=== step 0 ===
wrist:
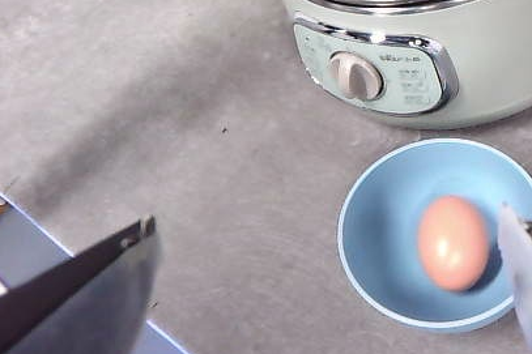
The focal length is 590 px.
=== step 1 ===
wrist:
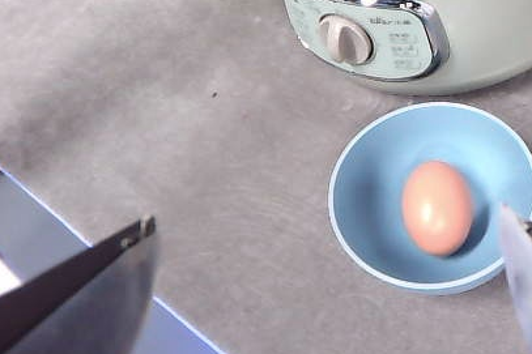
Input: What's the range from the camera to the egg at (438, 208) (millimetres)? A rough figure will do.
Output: 349 mm
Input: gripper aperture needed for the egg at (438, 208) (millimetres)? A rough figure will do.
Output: 42 mm
